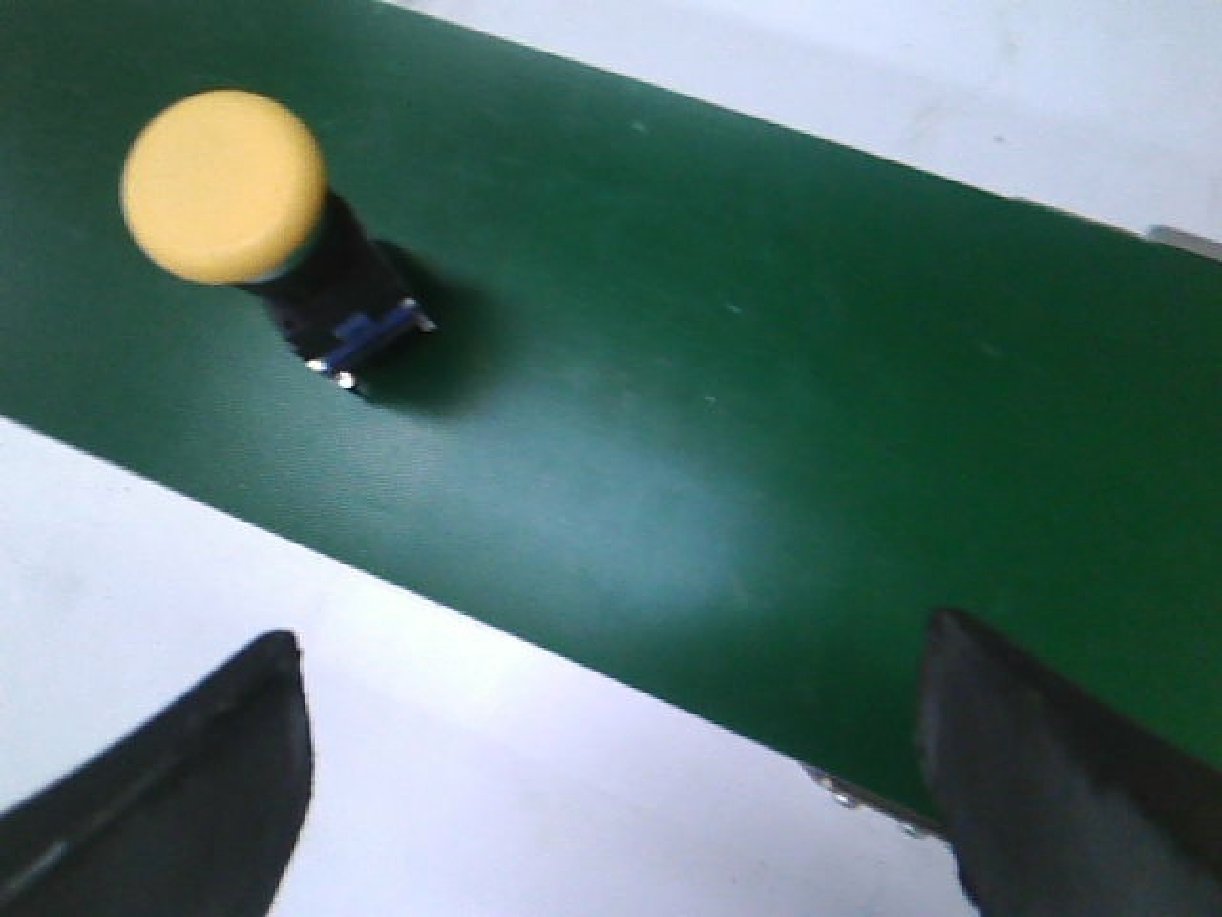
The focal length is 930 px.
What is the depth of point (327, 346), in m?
0.21
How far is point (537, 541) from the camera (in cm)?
22.4
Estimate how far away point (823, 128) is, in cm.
31.0
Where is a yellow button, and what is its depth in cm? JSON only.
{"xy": [222, 172], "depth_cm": 16.4}
